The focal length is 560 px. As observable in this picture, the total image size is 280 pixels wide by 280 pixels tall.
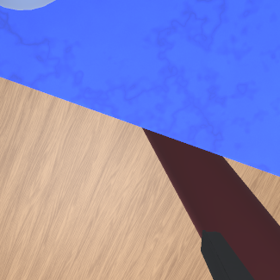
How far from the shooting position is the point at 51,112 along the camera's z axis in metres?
1.192

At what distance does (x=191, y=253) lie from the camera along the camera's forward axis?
1.376 m

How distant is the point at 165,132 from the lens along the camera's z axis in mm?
398

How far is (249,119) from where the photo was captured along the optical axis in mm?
406

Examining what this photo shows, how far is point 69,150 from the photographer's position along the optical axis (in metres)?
1.229
